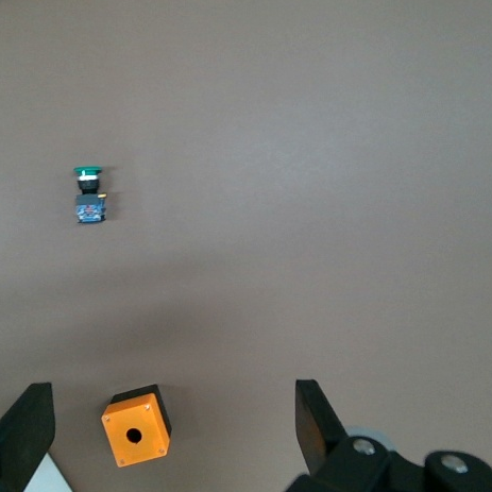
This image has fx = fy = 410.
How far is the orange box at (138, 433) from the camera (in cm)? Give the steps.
Actual size ≈ 9.8 cm
Opposite edges: (125, 392), (148, 460)
Apparent size = √((148 - 125)² + (460 - 392)²) = 72 px
Depth = focal length × actual size / apparent size = 410 × 9.8 / 72 = 55.8 cm
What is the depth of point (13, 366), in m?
0.631
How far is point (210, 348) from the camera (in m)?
0.613
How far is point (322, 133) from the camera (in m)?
0.576
